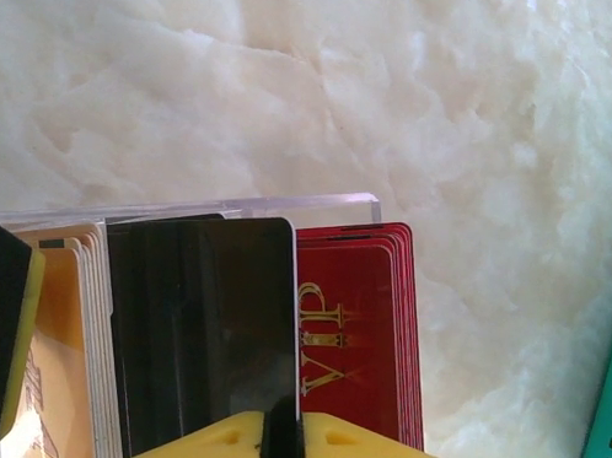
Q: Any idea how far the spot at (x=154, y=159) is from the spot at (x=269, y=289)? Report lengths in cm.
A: 9.2 centimeters.
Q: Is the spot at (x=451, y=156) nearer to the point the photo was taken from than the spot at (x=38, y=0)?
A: No.
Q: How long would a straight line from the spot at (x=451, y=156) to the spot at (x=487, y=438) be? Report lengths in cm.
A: 13.6 centimeters.
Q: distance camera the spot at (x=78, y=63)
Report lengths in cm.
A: 15.0 centimeters.
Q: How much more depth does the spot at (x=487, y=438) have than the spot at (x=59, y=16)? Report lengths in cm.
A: 8.4 centimeters.
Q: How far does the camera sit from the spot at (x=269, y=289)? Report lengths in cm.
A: 8.8 centimeters.
